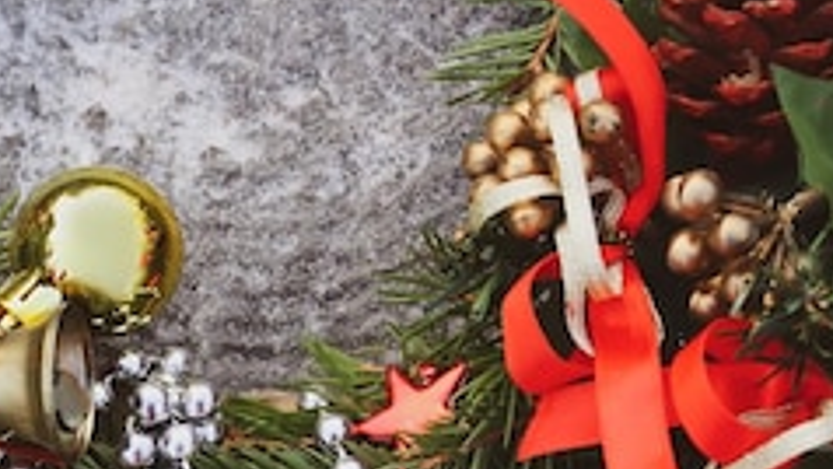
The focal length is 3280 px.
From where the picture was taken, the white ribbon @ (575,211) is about 595 mm away.
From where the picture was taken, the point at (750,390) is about 608 mm away.
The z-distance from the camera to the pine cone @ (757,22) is 600 mm.
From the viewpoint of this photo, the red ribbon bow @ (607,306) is 603 mm away.
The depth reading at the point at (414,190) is 681 mm.
